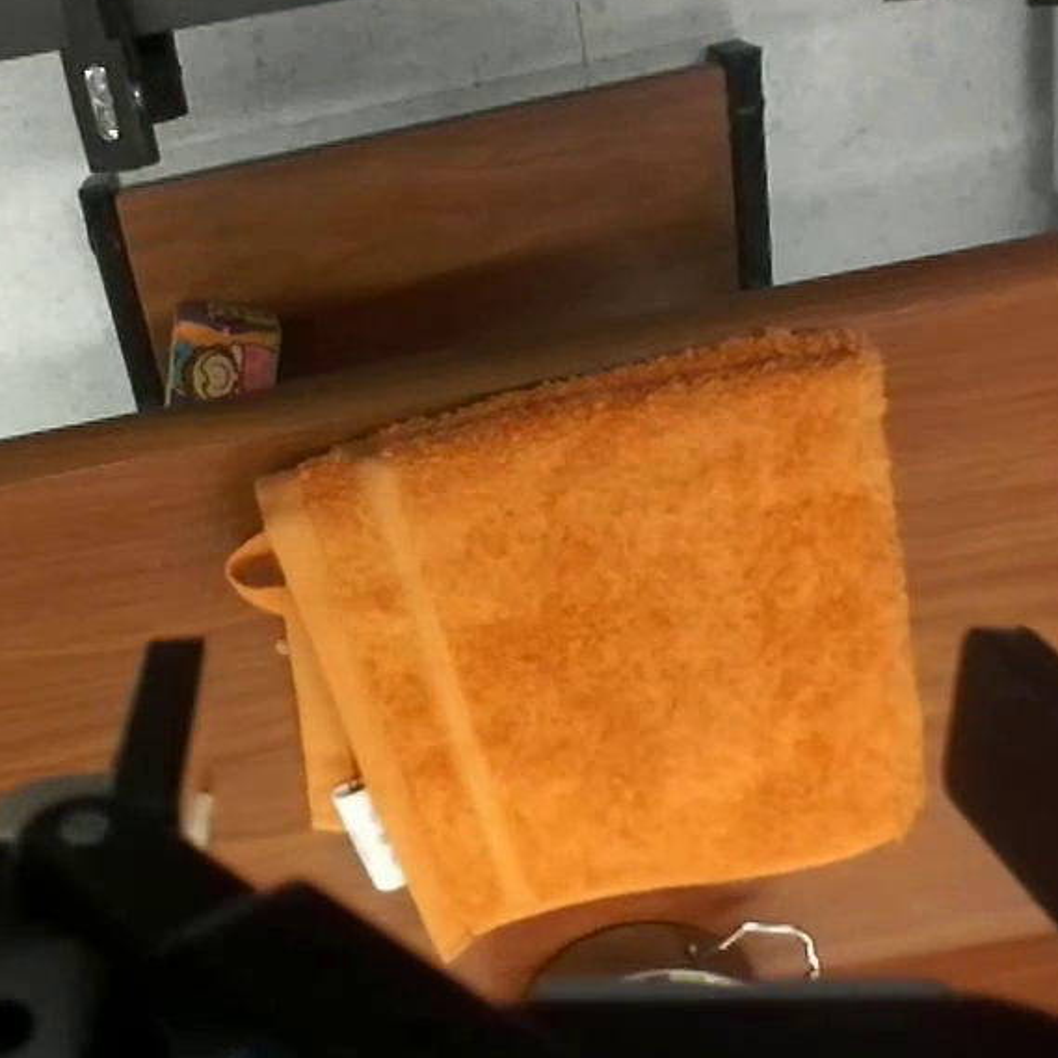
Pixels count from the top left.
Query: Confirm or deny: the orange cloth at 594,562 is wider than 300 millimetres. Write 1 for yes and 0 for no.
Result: 0
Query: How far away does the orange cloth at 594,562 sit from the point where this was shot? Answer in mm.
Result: 406 millimetres
